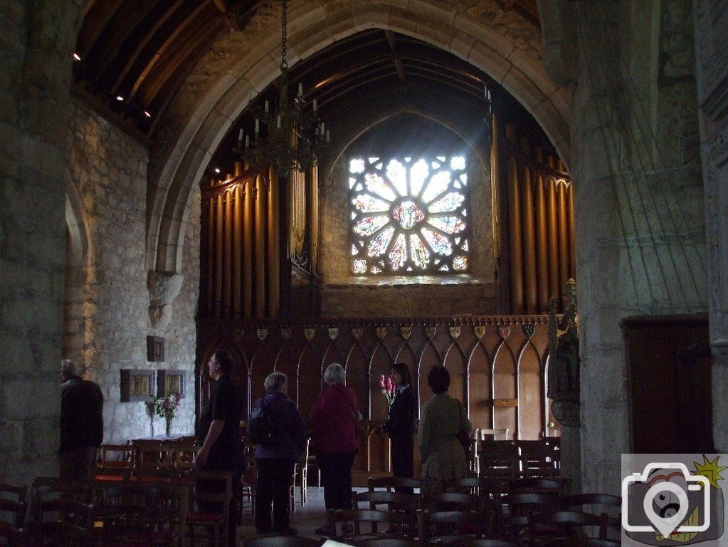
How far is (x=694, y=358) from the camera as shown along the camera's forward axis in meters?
3.80

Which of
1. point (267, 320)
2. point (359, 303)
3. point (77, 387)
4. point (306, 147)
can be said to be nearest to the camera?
point (77, 387)

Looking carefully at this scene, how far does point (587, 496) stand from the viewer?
351 cm

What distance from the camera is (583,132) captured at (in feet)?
16.8

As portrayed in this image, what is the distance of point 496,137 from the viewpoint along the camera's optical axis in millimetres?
10828

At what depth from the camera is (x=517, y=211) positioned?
10.6m

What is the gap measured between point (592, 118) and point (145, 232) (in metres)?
5.51

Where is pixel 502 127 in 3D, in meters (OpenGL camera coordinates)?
(1.88, 1.99, -10.84)

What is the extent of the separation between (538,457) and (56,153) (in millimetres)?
4123

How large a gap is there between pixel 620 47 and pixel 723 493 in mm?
2928

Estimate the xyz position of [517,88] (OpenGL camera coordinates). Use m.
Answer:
(1.62, 1.96, -8.44)

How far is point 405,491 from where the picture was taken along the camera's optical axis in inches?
223

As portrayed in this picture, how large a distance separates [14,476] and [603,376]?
10.9 ft

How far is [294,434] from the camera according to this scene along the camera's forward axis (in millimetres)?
5078

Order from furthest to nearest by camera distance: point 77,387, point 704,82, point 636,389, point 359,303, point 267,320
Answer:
point 359,303 → point 267,320 → point 77,387 → point 636,389 → point 704,82

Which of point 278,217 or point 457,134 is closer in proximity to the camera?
point 278,217

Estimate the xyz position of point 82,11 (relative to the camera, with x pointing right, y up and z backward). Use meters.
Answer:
(-1.79, 1.67, -5.07)

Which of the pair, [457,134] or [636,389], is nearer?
[636,389]

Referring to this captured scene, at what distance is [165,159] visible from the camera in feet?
29.6

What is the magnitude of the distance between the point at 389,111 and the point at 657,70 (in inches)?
338

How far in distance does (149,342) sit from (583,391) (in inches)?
206

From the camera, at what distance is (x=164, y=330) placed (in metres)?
9.13

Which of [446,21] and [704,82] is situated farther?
[446,21]
